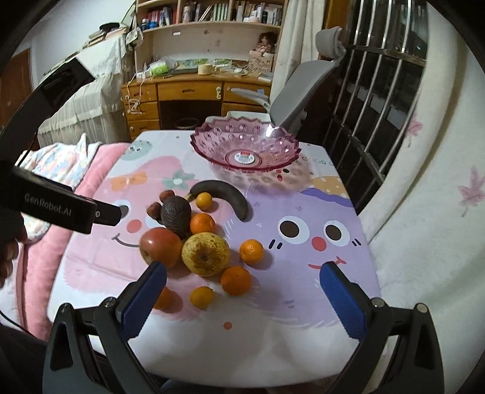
If the camera may only move in a straight line, which of the red apple or the blackened banana is the longer trip to bump?

the blackened banana

Pulled directly away from the camera, would the blackened banana lead the way ahead of the red apple?

yes

For someone behind the camera facing the same way, is the red apple on their left-hand side?

yes

If you were aiming the camera, would you swing it left or right to put the red apple dead centre?

left

